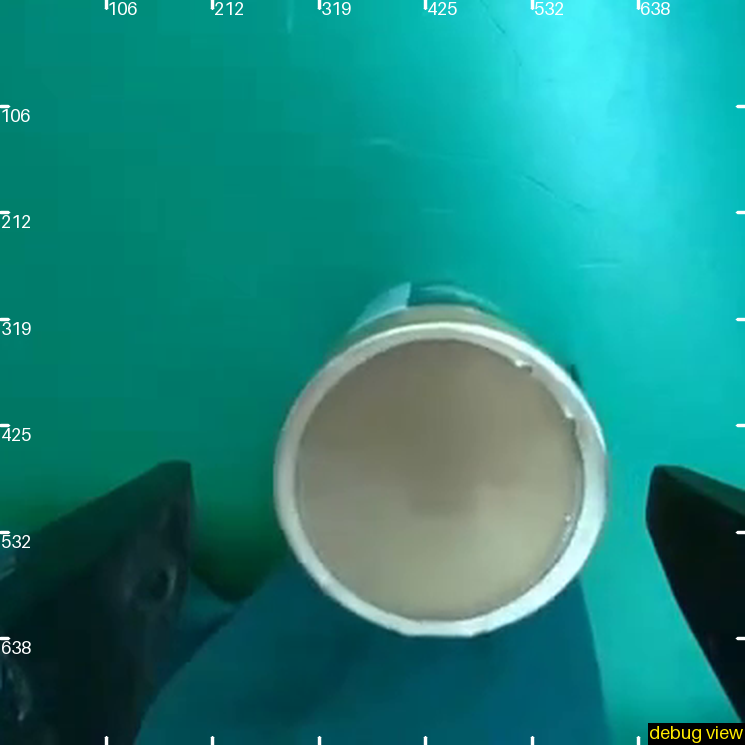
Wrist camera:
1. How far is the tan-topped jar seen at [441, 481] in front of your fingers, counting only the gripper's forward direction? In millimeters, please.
7
